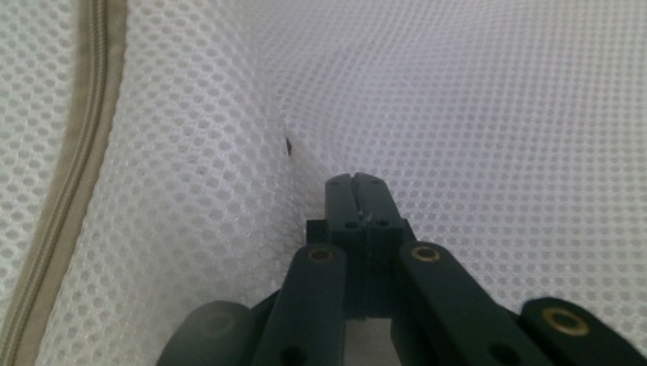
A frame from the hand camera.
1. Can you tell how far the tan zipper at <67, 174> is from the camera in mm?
87 millimetres
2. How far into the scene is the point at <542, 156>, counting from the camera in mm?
147 millimetres
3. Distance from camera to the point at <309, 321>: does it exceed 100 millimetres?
no
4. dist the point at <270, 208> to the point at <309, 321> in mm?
42 millimetres
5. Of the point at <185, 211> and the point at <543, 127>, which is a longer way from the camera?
the point at <543, 127>
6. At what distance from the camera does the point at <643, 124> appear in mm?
149 millimetres
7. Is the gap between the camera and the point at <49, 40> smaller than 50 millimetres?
no
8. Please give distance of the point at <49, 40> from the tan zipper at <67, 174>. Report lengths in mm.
34 millimetres
